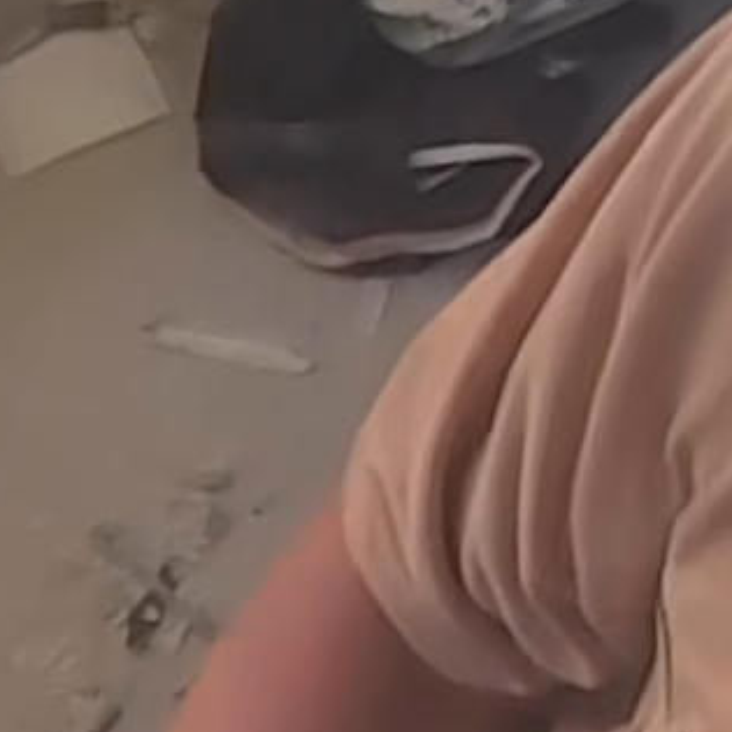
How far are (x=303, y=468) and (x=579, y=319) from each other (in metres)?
1.233

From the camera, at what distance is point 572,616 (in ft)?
1.465

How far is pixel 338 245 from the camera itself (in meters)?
1.603

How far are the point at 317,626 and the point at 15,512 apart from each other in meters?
1.091

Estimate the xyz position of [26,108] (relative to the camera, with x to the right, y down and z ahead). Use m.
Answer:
(-0.334, -0.254, 1.634)

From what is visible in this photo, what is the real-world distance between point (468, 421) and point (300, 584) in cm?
11.0

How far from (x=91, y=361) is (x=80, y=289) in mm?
71

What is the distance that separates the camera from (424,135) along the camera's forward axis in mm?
1585

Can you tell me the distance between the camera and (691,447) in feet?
1.132

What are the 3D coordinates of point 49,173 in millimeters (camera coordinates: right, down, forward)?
(-309, -188, 1629)

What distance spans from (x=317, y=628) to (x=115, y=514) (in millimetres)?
1074

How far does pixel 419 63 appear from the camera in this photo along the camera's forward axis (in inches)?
62.14

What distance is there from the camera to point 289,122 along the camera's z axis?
5.215 feet

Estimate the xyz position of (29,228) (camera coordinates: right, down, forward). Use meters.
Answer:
(-0.329, -0.133, 1.627)

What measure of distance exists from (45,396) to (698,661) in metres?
1.304

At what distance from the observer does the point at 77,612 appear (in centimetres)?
159.4

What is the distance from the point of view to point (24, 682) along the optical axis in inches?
62.31

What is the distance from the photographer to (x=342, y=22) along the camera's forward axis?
1.578 metres
